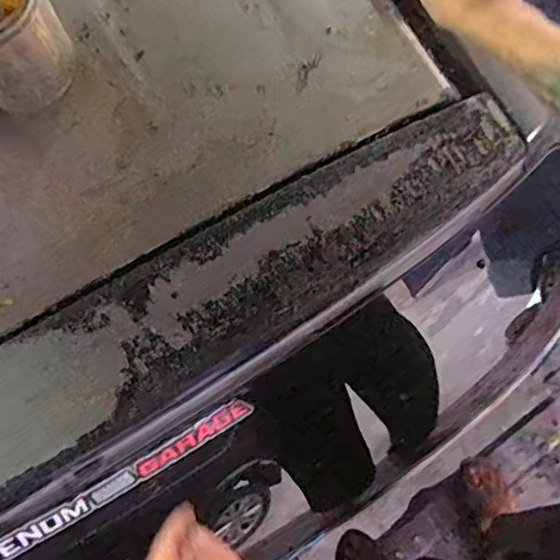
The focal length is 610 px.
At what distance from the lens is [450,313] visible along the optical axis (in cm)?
172.0

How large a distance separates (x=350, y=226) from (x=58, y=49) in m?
0.304

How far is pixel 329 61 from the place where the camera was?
61.0 centimetres

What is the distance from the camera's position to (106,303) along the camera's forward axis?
1.777ft

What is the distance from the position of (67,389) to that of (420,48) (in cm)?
47.6

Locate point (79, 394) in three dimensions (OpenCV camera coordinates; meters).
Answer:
(-0.173, 0.098, 0.520)

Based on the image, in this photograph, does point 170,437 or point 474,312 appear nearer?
point 170,437

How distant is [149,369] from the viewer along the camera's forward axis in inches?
20.92

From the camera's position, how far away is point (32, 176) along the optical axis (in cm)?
56.7

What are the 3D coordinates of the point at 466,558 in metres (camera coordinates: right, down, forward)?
(0.368, 0.550, 1.195)

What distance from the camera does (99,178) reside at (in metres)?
0.570

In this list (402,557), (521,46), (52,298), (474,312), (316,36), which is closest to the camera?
(521,46)

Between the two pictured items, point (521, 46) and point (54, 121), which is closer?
point (521, 46)

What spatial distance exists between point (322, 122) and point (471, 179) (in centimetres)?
15.3

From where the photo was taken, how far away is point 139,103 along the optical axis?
587 millimetres

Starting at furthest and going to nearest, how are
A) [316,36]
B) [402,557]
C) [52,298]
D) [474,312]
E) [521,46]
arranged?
[474,312]
[402,557]
[316,36]
[52,298]
[521,46]

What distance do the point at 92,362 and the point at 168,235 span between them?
0.431 feet

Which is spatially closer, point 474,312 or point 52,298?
point 52,298

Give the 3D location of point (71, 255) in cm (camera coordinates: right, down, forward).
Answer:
(-19.0, -2.2, 55.5)

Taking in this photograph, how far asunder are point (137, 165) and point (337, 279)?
0.216 metres

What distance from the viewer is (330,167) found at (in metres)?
0.581

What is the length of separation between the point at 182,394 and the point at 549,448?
1.039 meters

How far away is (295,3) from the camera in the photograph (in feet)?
2.045
